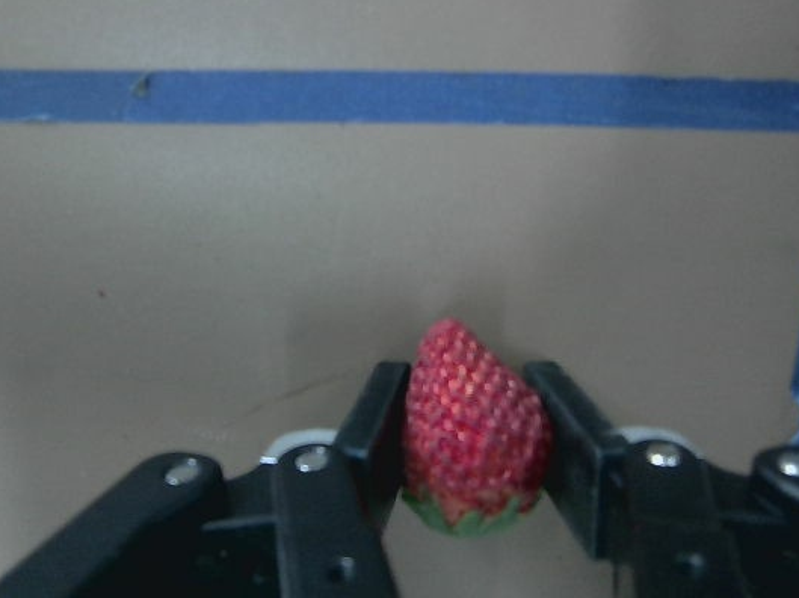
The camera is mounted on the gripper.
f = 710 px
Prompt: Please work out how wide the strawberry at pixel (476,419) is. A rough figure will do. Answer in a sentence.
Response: For the strawberry at pixel (476,419), the width is 3cm.

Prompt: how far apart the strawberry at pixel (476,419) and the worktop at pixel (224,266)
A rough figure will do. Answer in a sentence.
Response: Measured point to point, the strawberry at pixel (476,419) and the worktop at pixel (224,266) are 6cm apart.

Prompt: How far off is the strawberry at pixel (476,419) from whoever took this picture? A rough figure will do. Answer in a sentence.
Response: Looking through the camera, the strawberry at pixel (476,419) is about 13cm away.

